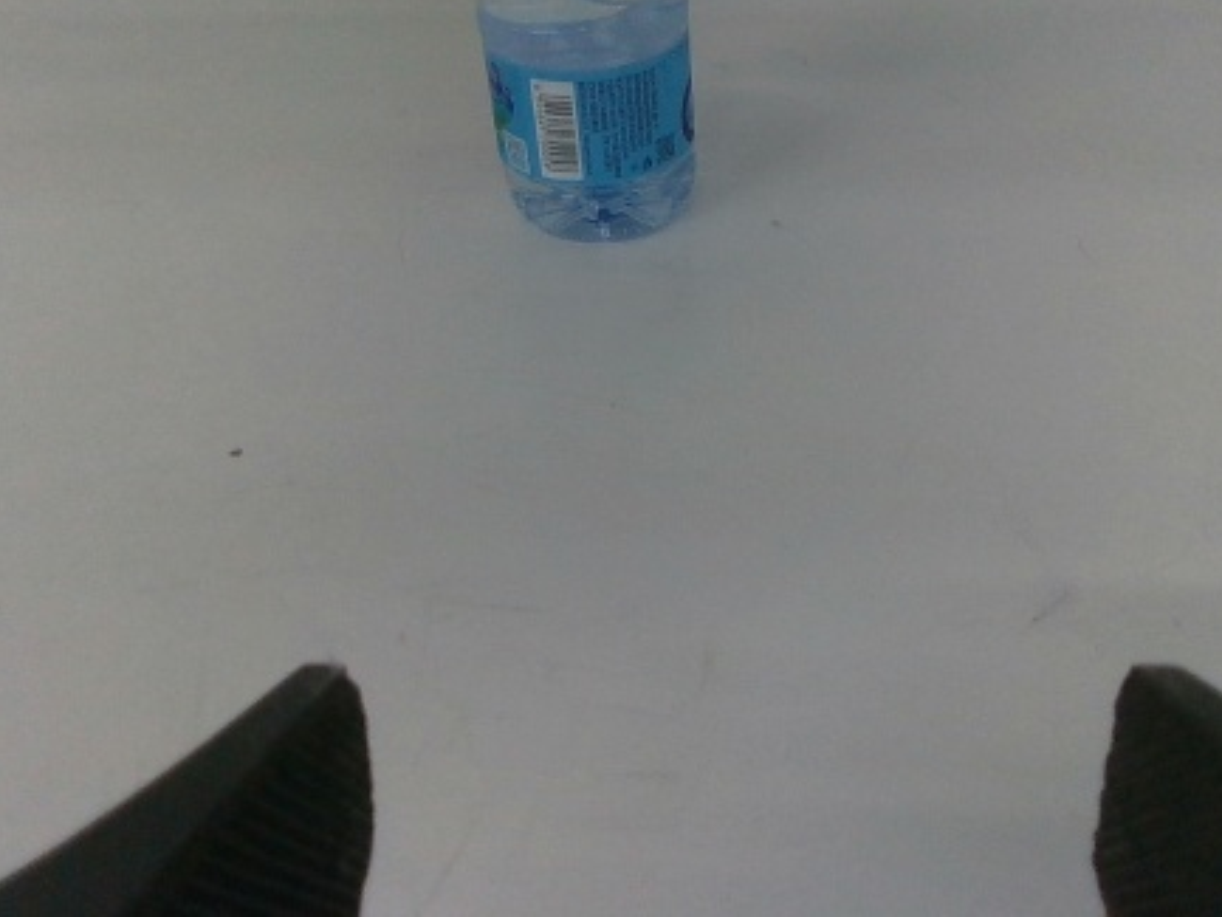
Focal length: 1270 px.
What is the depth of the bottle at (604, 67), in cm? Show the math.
Actual span ≈ 6.1 cm
Opposite edges: (490, 73), (687, 64)
Apparent span = √((687 - 490)² + (73 - 64)²) = 197 px
Depth = focal length · actual span / apparent span = 1270 · 6.1 / 197 = 39.3 cm
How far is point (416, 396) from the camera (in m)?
0.361
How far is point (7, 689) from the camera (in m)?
0.286
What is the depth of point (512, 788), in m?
0.260
